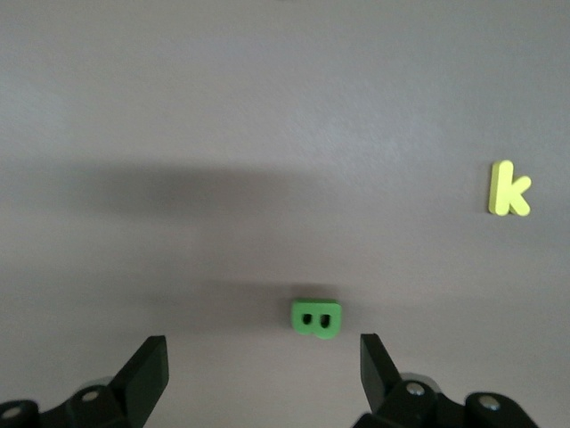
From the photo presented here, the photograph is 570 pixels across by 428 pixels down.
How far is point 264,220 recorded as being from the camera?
21.6 cm

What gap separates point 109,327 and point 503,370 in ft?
0.877

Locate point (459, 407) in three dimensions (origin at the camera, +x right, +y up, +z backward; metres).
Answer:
(0.052, -0.058, -0.103)

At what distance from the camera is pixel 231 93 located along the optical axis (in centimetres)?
20.4

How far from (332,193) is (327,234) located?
0.086 feet

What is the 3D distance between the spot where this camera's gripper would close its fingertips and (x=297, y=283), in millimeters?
63

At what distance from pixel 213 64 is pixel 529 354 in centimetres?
28.0

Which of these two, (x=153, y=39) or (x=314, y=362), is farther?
(x=314, y=362)

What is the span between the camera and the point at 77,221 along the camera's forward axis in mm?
214

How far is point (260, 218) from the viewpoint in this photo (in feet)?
0.708

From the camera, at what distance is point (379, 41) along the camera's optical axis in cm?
20.2

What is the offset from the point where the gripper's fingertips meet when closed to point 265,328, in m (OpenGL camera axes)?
(-0.003, -0.015, -0.063)

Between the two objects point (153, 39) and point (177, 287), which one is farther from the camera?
point (177, 287)

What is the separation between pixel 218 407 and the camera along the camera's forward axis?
0.771ft

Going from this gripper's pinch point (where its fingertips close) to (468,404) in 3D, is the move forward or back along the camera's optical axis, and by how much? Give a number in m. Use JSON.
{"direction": "back", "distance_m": 0.067}

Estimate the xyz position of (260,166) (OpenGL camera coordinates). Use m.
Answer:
(-0.016, 0.030, -0.211)

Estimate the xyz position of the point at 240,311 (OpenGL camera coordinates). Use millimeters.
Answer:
(-31, -63, -225)

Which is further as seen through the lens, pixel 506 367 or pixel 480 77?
pixel 506 367

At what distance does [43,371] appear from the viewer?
0.228 metres

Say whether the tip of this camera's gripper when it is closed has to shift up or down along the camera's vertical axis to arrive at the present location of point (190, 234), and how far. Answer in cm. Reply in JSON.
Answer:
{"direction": "up", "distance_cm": 4.8}

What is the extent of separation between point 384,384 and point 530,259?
0.170 metres

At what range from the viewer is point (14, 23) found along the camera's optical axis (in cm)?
19.6

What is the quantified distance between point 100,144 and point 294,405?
21.1 centimetres

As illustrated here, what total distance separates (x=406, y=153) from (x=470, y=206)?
0.054 metres

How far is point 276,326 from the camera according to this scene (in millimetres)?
227
